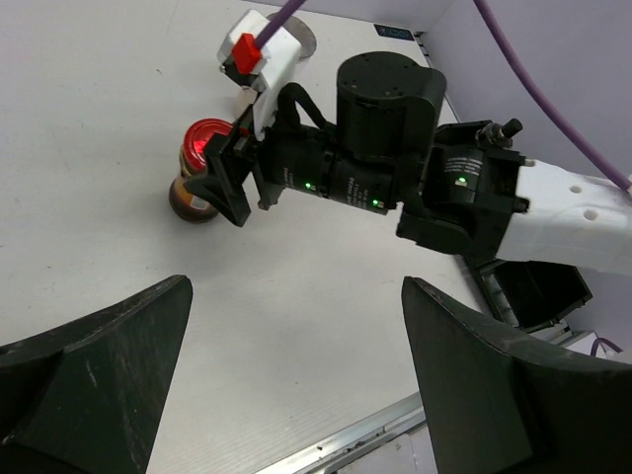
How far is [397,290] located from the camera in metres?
0.574

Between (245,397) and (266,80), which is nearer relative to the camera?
(266,80)

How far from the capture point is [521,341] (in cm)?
8.4

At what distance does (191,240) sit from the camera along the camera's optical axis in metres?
0.473

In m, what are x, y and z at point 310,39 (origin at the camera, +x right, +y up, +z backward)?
(0.002, 0.247, -0.473)

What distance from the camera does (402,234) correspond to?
0.300 metres

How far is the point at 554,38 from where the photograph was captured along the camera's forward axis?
0.701 metres

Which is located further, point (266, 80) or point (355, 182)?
point (355, 182)

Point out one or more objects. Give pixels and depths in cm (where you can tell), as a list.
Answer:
- table (395, 420): 49.6 cm
- bottle (197, 159)

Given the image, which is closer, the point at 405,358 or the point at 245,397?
the point at 245,397

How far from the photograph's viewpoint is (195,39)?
595 mm

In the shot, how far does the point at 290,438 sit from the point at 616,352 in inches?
25.45

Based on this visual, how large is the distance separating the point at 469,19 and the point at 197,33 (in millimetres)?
592

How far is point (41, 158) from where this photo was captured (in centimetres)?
43.5

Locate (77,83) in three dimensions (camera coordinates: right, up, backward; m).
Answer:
(-0.293, 0.200, -0.487)

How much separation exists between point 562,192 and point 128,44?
0.564m

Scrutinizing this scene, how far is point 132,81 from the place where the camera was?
1.712 ft

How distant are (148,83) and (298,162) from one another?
34.0 cm
